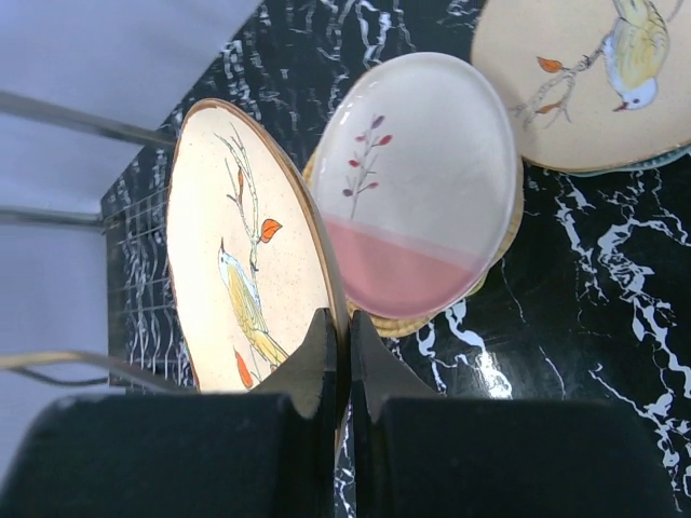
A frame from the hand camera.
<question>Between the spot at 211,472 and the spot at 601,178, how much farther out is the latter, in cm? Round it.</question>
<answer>29</answer>
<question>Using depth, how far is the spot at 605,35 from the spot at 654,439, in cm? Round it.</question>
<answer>29</answer>
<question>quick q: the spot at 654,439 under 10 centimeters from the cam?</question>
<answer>no</answer>
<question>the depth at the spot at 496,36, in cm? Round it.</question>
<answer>34</answer>
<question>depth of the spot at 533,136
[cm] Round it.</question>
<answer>32</answer>
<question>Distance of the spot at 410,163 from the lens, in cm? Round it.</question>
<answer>33</answer>
